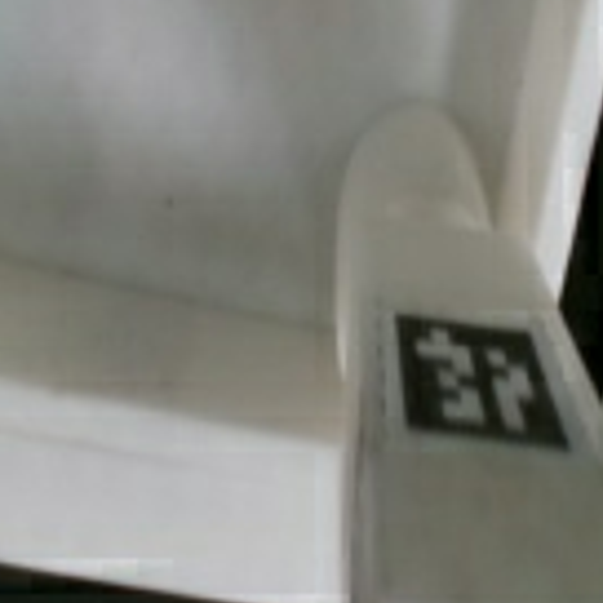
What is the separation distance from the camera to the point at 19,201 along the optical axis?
6.24 inches

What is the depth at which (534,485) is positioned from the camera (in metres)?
0.078

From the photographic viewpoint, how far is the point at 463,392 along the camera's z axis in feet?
0.293

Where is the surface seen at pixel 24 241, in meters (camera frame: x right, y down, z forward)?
(-0.061, -0.007, 0.161)

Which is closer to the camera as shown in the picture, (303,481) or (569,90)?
(569,90)

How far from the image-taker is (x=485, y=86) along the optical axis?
0.479 ft

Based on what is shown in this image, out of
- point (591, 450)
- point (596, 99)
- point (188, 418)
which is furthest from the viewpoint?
point (188, 418)

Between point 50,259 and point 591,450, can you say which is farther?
point 50,259

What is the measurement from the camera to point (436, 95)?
5.79 inches

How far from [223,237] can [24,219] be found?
4.3 centimetres

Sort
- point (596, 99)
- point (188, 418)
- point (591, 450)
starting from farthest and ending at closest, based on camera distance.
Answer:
1. point (188, 418)
2. point (596, 99)
3. point (591, 450)

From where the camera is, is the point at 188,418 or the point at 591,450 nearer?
the point at 591,450

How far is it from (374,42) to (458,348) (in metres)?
0.059

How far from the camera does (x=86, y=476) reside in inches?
5.85

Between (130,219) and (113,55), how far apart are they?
0.021 m

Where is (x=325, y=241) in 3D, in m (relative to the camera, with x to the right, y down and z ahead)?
(0.006, -0.008, 0.158)

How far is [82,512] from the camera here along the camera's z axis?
151mm

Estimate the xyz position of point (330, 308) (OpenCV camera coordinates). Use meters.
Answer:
(0.007, 0.001, 0.162)

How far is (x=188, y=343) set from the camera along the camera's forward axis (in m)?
0.156

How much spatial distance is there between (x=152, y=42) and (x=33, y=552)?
0.066 m

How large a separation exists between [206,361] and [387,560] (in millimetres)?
89

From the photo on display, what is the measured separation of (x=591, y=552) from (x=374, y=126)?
0.282 feet

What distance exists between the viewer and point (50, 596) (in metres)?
0.169
